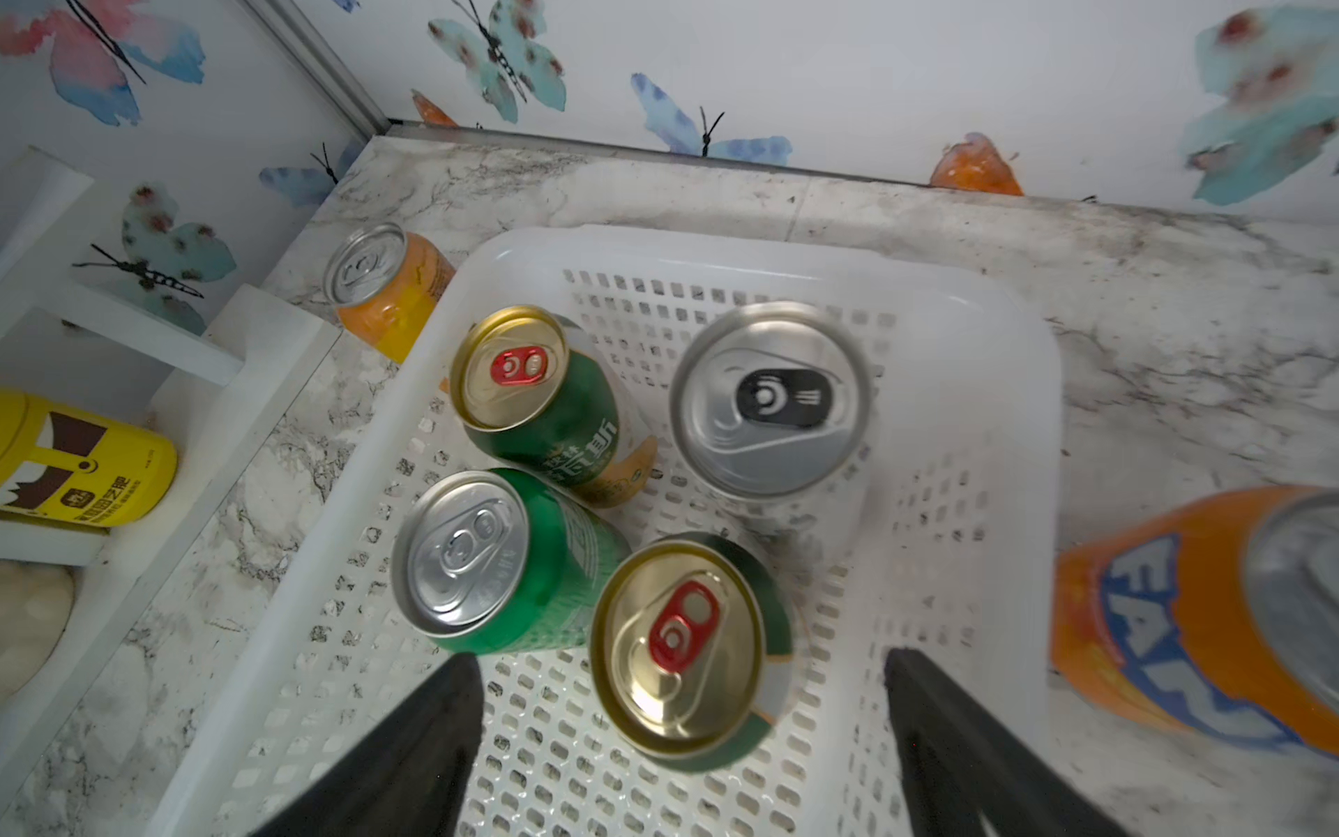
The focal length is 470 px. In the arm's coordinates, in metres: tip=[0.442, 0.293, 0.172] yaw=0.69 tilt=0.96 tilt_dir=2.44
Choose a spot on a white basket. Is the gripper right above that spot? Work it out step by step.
White basket: pixel (724, 247)
Going straight down, the gripper lands at: (711, 680)
Gap right in the picture: about 0.008 m
Gap up in the picture: about 0.159 m
Picture right, in the arm's axes = (cos(yaw), sin(yaw)) = (cos(0.69), sin(0.69)) = (0.771, 0.637)
Picture up, in the arm's axes = (-sin(yaw), cos(yaw)) = (-0.637, 0.771)
Move = gap right * picture right + gap up * picture up = 0.008 * (0.771, 0.637) + 0.159 * (-0.637, 0.771) = (-0.095, 0.128) m
New position = tip + move = (0.442, 0.293) + (-0.095, 0.128) = (0.347, 0.421) m
Distance to move = sqrt((-0.095)^2 + 0.128^2) = 0.159 m
Lined up (within 0.02 m)? 0.159 >= 0.02, so no
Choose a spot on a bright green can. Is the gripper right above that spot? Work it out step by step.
Bright green can: pixel (499, 558)
Going straight down, the gripper lands at: (711, 680)
Gap right in the picture: about -0.074 m
Gap up in the picture: about 0.033 m
Picture right, in the arm's axes = (cos(yaw), sin(yaw)) = (cos(0.69), sin(0.69)) = (0.771, 0.637)
Picture up, in the arm's axes = (-sin(yaw), cos(yaw)) = (-0.637, 0.771)
Move = gap right * picture right + gap up * picture up = -0.074 * (0.771, 0.637) + 0.033 * (-0.637, 0.771) = (-0.078, -0.022) m
New position = tip + move = (0.442, 0.293) + (-0.078, -0.022) = (0.364, 0.271) m
Distance to move = sqrt((-0.078)^2 + (-0.022)^2) = 0.081 m
Lined up (within 0.02 m)? 0.081 >= 0.02, so no
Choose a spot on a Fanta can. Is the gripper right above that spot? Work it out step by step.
Fanta can: pixel (1197, 617)
Going straight down, the gripper lands at: (711, 680)
Gap right in the picture: about 0.125 m
Gap up in the picture: about 0.015 m
Picture right, in the arm's axes = (cos(yaw), sin(yaw)) = (cos(0.69), sin(0.69)) = (0.771, 0.637)
Picture up, in the arm's axes = (-sin(yaw), cos(yaw)) = (-0.637, 0.771)
Move = gap right * picture right + gap up * picture up = 0.125 * (0.771, 0.637) + 0.015 * (-0.637, 0.771) = (0.087, 0.091) m
New position = tip + move = (0.442, 0.293) + (0.087, 0.091) = (0.529, 0.384) m
Distance to move = sqrt(0.087^2 + 0.091^2) = 0.126 m
Lined up (within 0.02 m)? 0.126 >= 0.02, so no
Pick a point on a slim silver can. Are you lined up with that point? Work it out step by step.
Slim silver can: pixel (770, 399)
Going straight down, the gripper lands at: (711, 680)
Gap right in the picture: about 0.024 m
Gap up in the picture: about 0.062 m
Picture right, in the arm's axes = (cos(yaw), sin(yaw)) = (cos(0.69), sin(0.69)) = (0.771, 0.637)
Picture up, in the arm's axes = (-sin(yaw), cos(yaw)) = (-0.637, 0.771)
Move = gap right * picture right + gap up * picture up = 0.024 * (0.771, 0.637) + 0.062 * (-0.637, 0.771) = (-0.021, 0.063) m
New position = tip + move = (0.442, 0.293) + (-0.021, 0.063) = (0.421, 0.356) m
Distance to move = sqrt((-0.021)^2 + 0.063^2) = 0.066 m
Lined up (within 0.02 m)? 0.066 >= 0.02, so no
